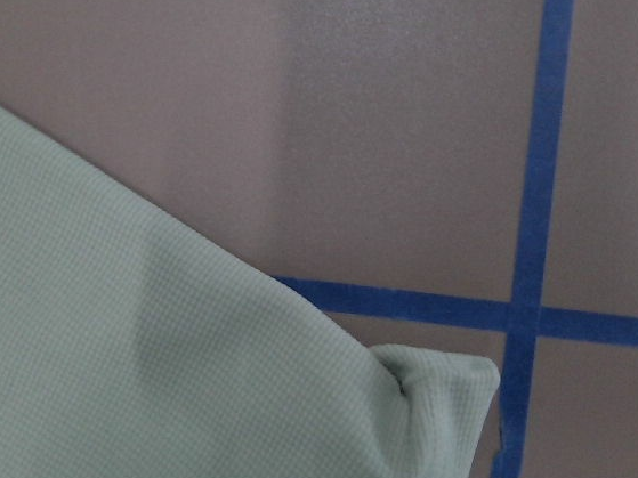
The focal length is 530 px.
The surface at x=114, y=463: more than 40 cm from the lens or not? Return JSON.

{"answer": false}

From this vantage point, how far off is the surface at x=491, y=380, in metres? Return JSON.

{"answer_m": 0.163}

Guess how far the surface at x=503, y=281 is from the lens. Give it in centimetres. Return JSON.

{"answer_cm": 17.8}

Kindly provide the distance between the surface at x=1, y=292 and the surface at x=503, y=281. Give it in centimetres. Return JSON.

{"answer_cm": 17.2}

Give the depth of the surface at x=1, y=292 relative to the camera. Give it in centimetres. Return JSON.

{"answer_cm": 18.3}

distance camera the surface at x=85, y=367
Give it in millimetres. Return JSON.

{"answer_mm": 181}

